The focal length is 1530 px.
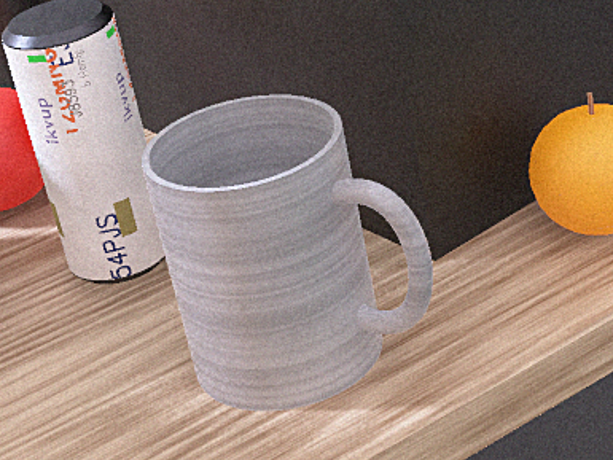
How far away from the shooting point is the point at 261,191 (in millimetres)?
588

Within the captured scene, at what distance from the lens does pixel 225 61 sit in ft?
2.597

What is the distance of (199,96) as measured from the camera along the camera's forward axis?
2.727 ft

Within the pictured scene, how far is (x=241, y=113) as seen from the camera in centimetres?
65.9

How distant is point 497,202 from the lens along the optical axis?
73.3 cm

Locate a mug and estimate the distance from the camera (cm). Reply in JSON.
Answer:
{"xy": [276, 250], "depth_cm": 60.1}

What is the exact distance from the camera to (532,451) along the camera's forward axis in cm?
181.4

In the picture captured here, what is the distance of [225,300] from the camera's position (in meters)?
0.614

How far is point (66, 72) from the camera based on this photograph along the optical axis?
2.273 feet
